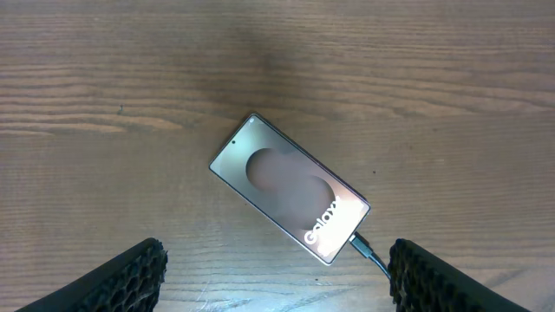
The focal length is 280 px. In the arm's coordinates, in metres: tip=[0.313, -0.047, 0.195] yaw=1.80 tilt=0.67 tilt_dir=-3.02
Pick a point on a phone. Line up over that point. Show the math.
Phone: at (264, 165)
Where the gripper would land: (261, 228)
Gap right in the picture ~ 0.002 m
Gap up in the picture ~ 0.064 m
Picture right, in the arm's axes = (cos(yaw), sin(yaw)) = (cos(1.80), sin(1.80)) = (-0.227, 0.974)
Picture up, in the arm's axes = (-sin(yaw), cos(yaw)) = (-0.974, -0.227)
Move = gap right * picture right + gap up * picture up = 0.002 * (-0.227, 0.974) + 0.064 * (-0.974, -0.227) = (-0.063, -0.013) m
Target = tip + move = (0.313, -0.047) + (-0.063, -0.013) = (0.250, -0.060) m
Length of the move = sqrt((-0.063)**2 + (-0.013)**2) = 0.064 m
Lined up before moving (within 0.02 m)? 0.064 >= 0.02, so no
